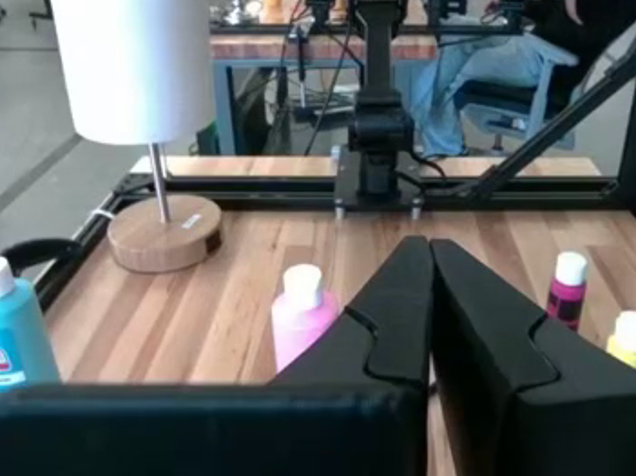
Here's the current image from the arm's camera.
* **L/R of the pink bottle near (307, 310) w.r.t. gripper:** Left
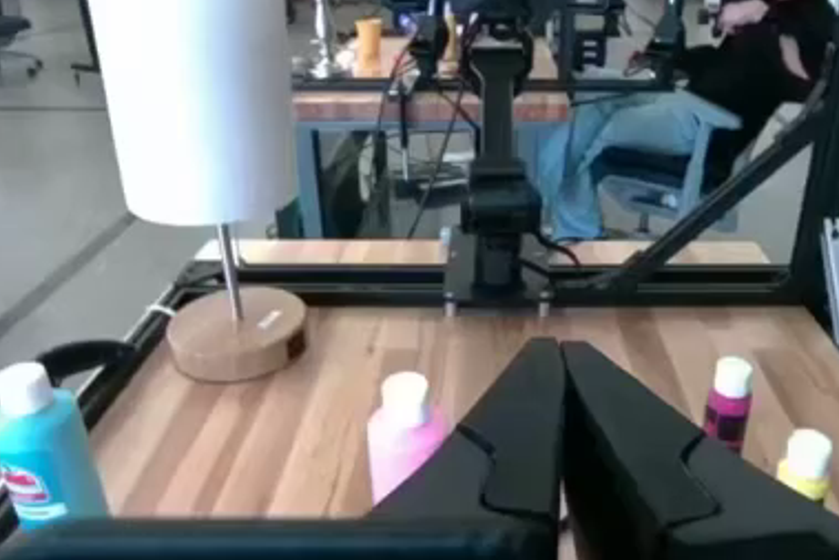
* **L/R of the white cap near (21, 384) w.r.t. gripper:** Left
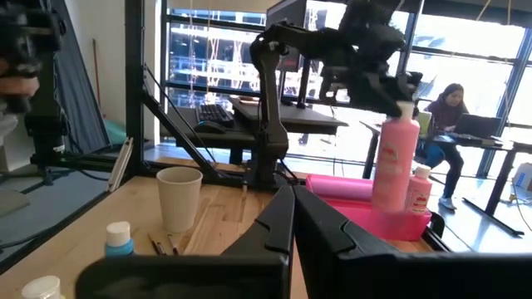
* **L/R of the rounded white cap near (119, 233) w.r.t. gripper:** Left
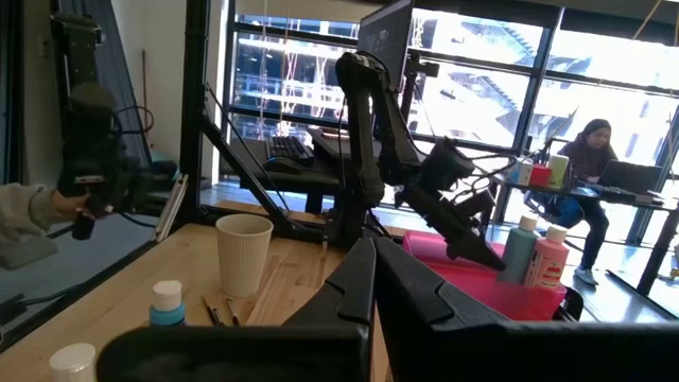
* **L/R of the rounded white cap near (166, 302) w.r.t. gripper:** Left
